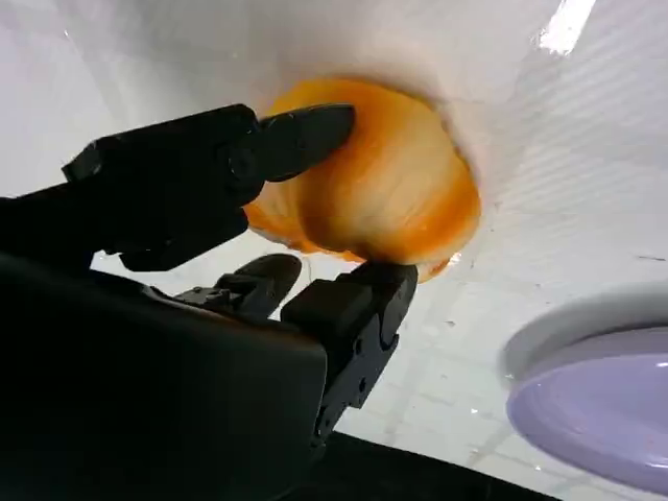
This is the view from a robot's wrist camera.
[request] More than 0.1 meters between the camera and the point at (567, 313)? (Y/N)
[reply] Y
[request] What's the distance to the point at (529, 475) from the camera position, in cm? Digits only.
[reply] 39.0
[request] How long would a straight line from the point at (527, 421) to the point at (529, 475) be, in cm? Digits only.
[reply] 17.4
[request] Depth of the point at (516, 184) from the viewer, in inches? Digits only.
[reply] 5.9
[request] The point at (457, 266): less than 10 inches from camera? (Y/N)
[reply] Y
